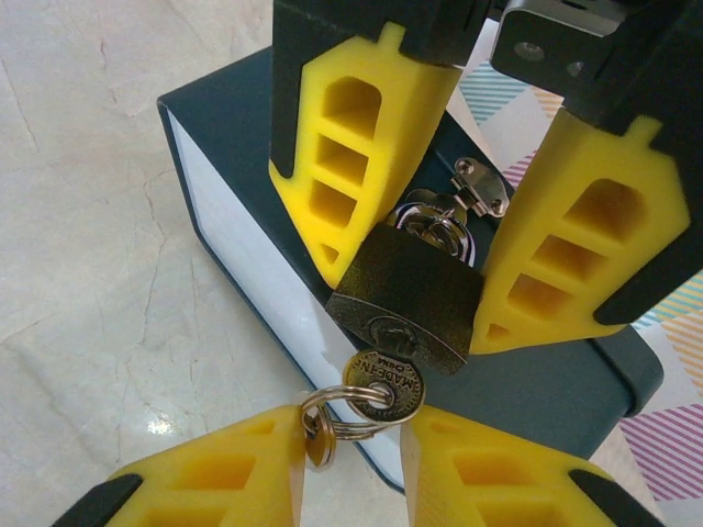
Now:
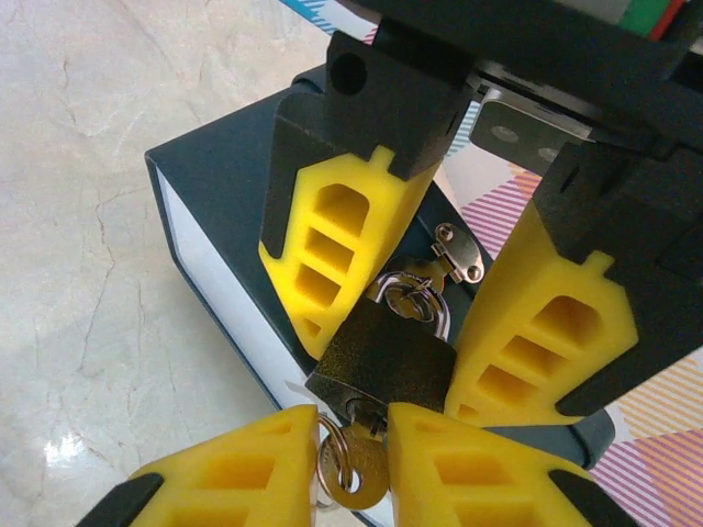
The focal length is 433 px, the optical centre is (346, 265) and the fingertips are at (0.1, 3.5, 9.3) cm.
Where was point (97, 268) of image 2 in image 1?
[150, 244]
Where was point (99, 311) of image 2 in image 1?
[155, 286]
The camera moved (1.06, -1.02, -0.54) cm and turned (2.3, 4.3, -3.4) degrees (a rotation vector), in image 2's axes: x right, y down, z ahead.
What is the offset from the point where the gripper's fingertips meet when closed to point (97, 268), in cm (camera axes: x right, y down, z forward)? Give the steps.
Match in image 1: (150, 244)
Lens distortion: small
Without the rotation = (150, 244) rotated by (-2.3, -4.3, 3.4) degrees = (111, 248)
Parallax in y = 248 - 268 = -20 px
Pixels from centre = 248 - 265 = -17 px
Depth = (focal length * move down - pixels from centre * move ahead) / parallax = (433 * (-1.02) - (-17) * (-0.54)) / (-20) = (-441.66 - 9.18) / (-20) = -450.84 / (-20) = 22.5 cm
Right of the camera = (x - centre x) * depth / focal length = (97 - 346) * 22.5 / 433 = -12.9 cm
Down from the camera = (y - centre y) * depth / focal length = (268 - 265) * 22.5 / 433 = 0.2 cm
Offset = (right, down, depth) - fingertips = (-12.9, 0.2, 22.5) - (0.1, 3.5, 9.3) = (-13.0, -3.3, 13.2) cm
If I closed now, would that point be between the fingertips? no
